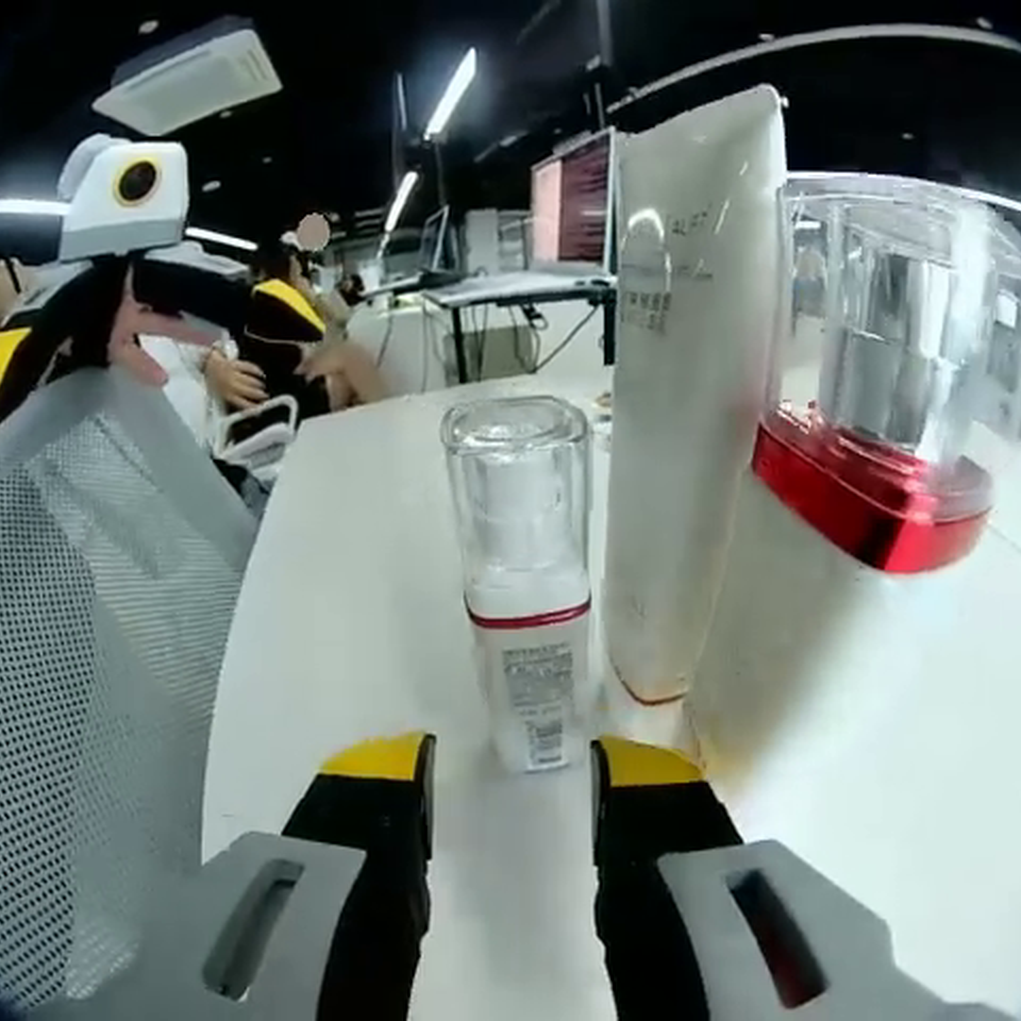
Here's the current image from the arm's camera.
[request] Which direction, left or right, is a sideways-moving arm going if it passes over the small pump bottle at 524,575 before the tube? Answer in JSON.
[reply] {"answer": "right"}
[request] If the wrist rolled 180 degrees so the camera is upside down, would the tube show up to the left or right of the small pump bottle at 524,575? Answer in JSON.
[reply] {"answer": "left"}
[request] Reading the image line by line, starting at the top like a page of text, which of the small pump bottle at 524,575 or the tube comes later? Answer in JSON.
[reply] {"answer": "the small pump bottle"}
